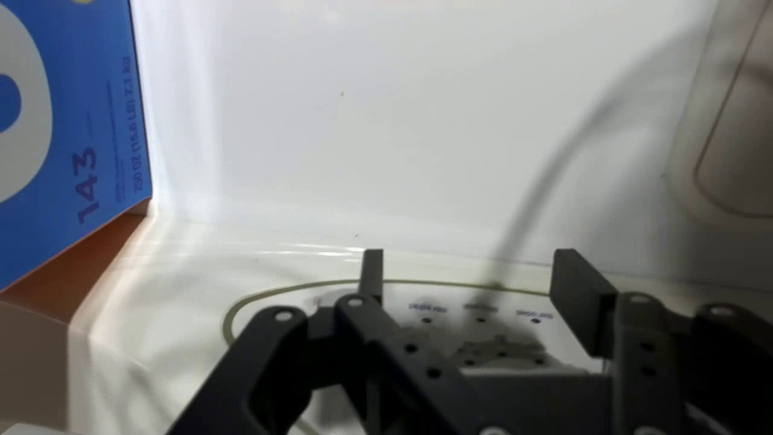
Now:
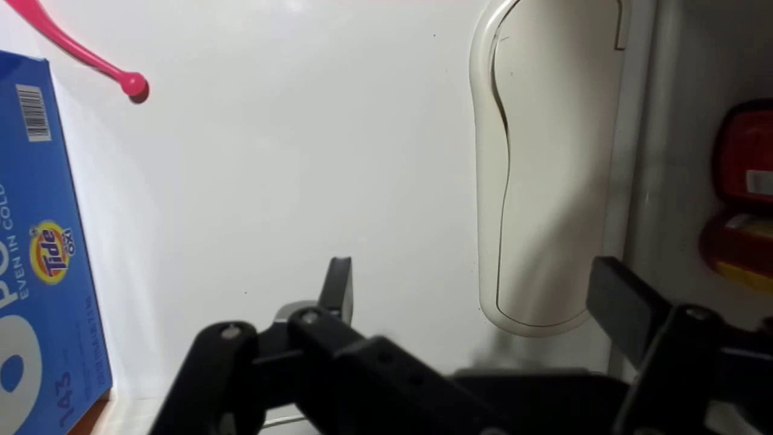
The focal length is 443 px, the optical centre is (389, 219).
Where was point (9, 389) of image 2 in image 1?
[2, 128]
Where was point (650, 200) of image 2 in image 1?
out of view
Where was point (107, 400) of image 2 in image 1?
[144, 215]
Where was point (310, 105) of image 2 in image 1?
out of view
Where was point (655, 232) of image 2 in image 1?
out of view
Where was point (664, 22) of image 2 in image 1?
out of view
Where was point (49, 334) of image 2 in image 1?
[66, 77]
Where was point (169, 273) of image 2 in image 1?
[240, 48]
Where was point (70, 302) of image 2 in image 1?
[101, 50]
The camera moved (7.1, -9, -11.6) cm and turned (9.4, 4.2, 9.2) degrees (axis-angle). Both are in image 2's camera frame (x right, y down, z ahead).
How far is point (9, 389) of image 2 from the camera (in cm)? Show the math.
Same point in image 1: (2, 128)
Lens distortion: small
Without the rotation = (2, 128) rotated by (-9.4, -4.2, -9.2) degrees = (-60, 267)
Disparity in y = 267 - 389 = -122 px
Pixels from centre = 267 - 219 = 48 px
Depth = (focal length · move down - pixels from centre · move ahead) / disparity = (443 · (-9) - 48 · (-11.6)) / (-122) = (-3987 - (-556.8)) / (-122) = -3430.2 / (-122) = 28.1 cm
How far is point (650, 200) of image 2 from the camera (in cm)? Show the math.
Same point in image 1: out of view, so can't triangulate
Estimated depth ≈ 42.4 cm
